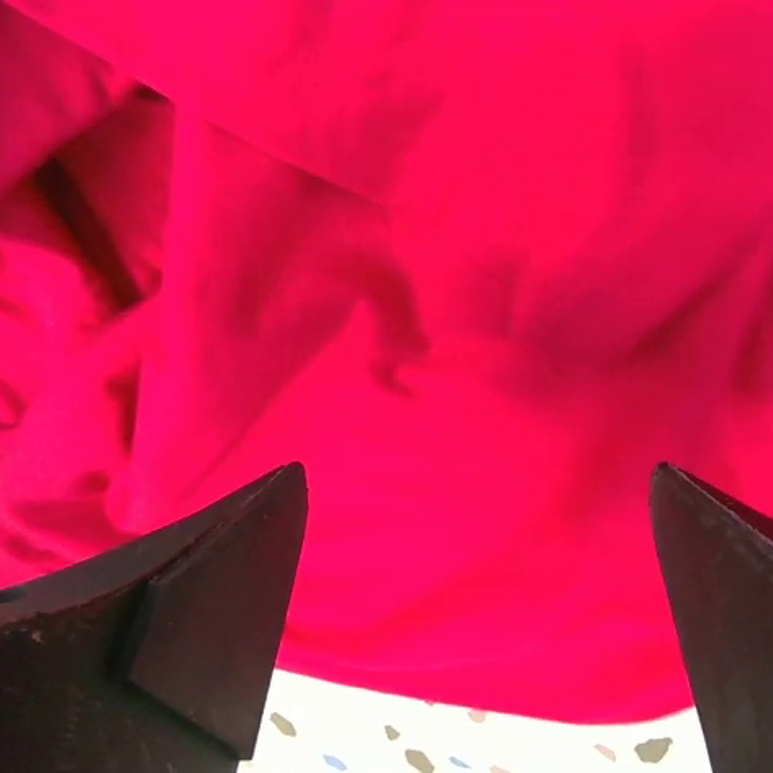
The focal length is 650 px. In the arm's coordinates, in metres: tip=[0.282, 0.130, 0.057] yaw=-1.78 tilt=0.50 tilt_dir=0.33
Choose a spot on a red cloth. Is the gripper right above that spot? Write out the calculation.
Red cloth: at (479, 261)
Spot straight below the gripper: (519, 401)
Error right in the image ≈ -0.012 m
Error up in the image ≈ 0.040 m
Image right, in the arm's axes = (cos(yaw), sin(yaw)) = (cos(-1.78), sin(-1.78)) = (-0.208, -0.978)
Image up, in the arm's axes = (-sin(yaw), cos(yaw)) = (0.978, -0.208)
Move = error right × image right + error up × image up = -0.012 × (-0.208, -0.978) + 0.040 × (0.978, -0.208) = (0.042, 0.003) m
New position = tip + move = (0.282, 0.130) + (0.042, 0.003) = (0.324, 0.133) m
Distance to move = √(0.042² + 0.003²) = 0.042 m
Lined up (within 0.02 m)? 0.042 ≥ 0.02, so no
